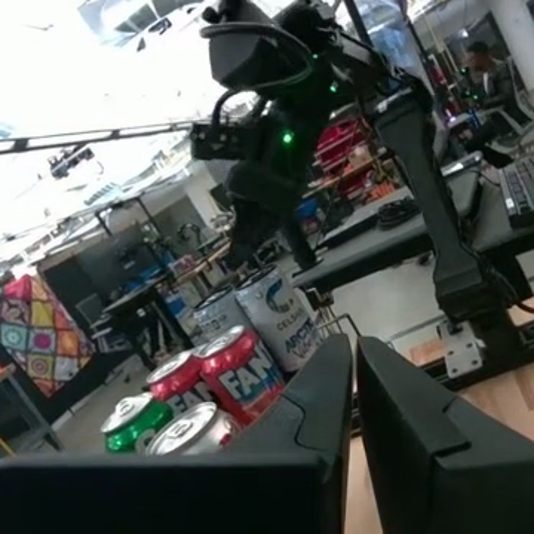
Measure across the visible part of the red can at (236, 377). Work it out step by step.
True span ≈ 6.6 cm
Edge pixels: (213, 393), (270, 355)
Apparent span = √((270 − 213)² + (393 − 355)²) = 69 px
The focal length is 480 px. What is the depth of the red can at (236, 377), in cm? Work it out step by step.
Depth = focal length × true span / apparent span = 480 × 6.6 / 69 = 45.9 cm
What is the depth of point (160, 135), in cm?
490.1
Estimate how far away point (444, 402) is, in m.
0.07
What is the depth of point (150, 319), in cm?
445.1
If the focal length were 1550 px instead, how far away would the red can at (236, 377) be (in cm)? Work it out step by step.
Depth = focal length × true span / apparent span = 1550 × 6.6 / 69 = 148.3 cm
